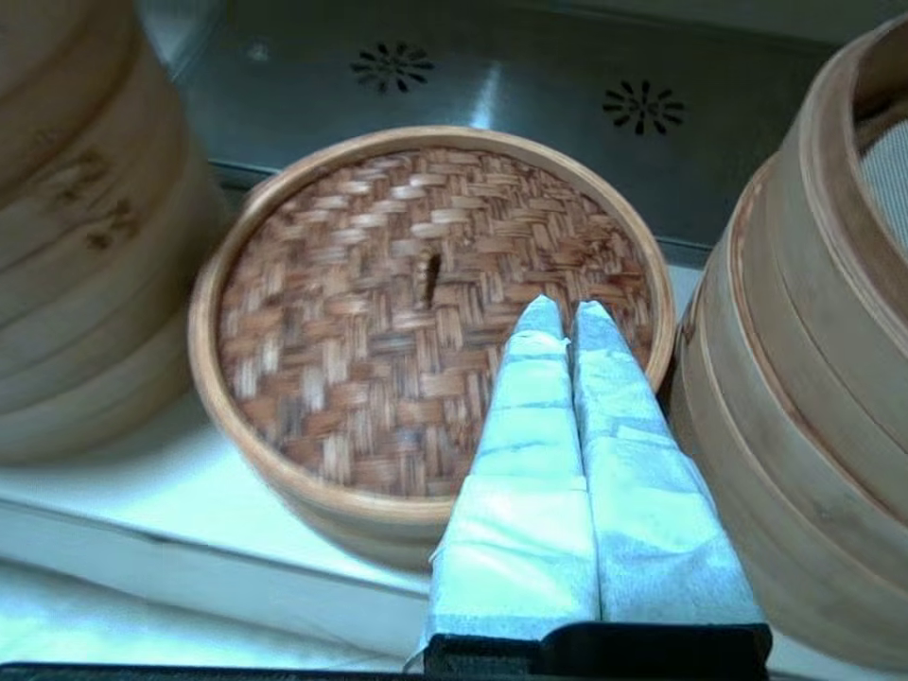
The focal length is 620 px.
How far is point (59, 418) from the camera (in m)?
0.368
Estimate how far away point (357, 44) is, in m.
0.617
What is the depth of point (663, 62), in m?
0.638
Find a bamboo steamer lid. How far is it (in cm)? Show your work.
Location: (391, 253)
Edge pixels: (244, 452), (599, 178)
Size in pixels = √((599 − 244)² + (452 − 178)²) = 448 px
Physical size ≈ 26.3 cm
Distance from the camera = focal length × physical size ÷ size in pixels = 620 × 26.3 ÷ 448 = 36.4 cm
